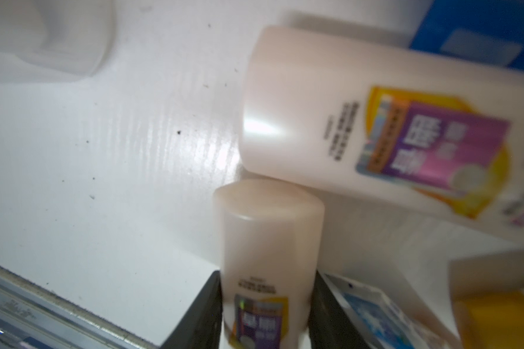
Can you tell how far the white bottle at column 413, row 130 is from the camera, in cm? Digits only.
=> 4.8
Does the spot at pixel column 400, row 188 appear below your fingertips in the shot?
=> no
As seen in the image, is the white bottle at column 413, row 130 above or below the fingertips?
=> above
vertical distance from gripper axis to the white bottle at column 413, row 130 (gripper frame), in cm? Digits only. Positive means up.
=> +7.4
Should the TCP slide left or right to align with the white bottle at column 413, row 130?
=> right
